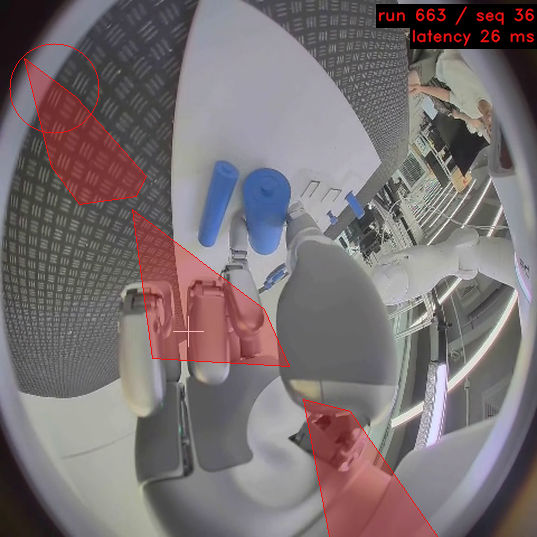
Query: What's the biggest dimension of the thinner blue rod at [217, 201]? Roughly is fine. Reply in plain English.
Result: Somewhere around 0.05 m.
